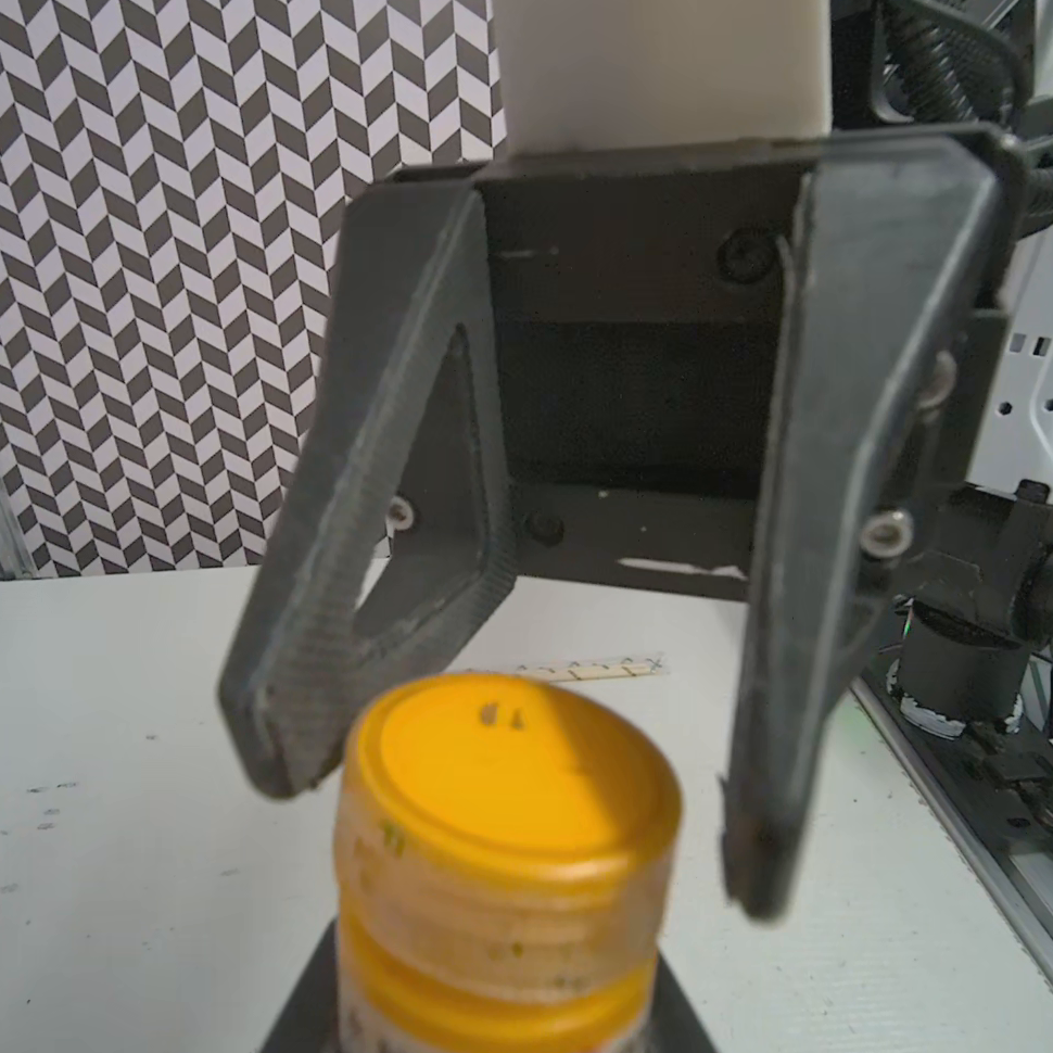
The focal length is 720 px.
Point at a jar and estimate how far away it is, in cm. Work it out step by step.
Position in the image: (505, 959)
Opposite edges: (339, 898), (667, 898)
Size in pixels = 667 - 339 = 328 px
Actual size ≈ 3.1 cm
Distance from the camera = focal length · actual size / size in pixels = 720 · 3.1 / 328 = 6.8 cm
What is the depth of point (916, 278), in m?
0.079
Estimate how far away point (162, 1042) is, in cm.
31.5
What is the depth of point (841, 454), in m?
0.070
